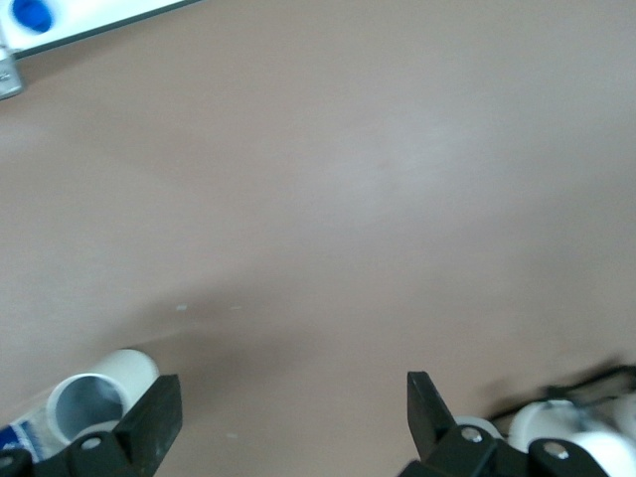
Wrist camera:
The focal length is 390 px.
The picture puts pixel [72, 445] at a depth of 104 mm.
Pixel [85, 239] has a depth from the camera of 485 mm.
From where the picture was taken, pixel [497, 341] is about 529 mm away.
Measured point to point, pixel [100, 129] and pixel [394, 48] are 390 mm apart.
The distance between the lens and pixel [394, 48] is 500 mm.
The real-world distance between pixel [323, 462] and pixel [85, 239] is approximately 430 mm.
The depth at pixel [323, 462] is 520 mm.
